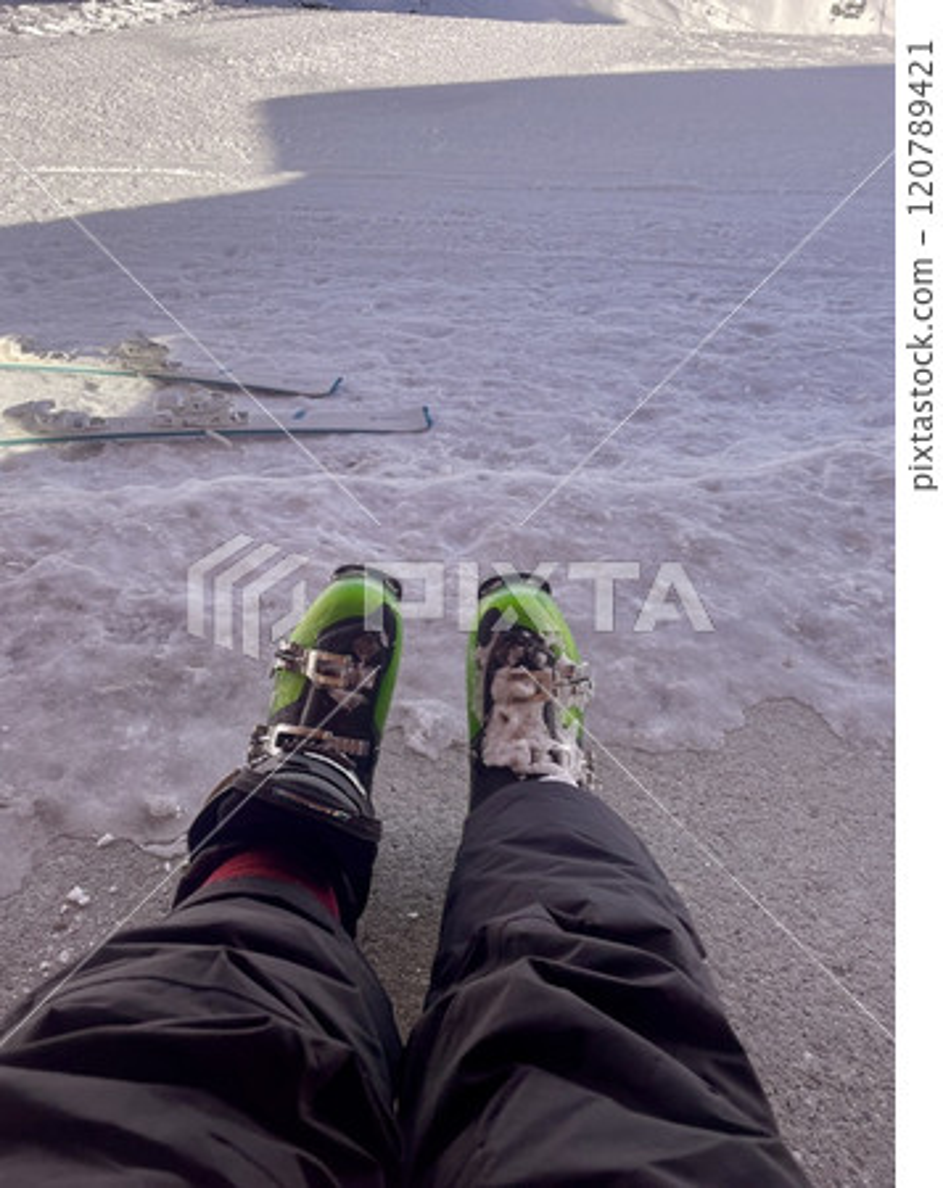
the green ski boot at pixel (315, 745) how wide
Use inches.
4.0
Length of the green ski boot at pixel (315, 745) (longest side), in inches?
12.5
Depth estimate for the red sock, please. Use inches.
38.9
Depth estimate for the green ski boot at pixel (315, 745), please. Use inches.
45.2
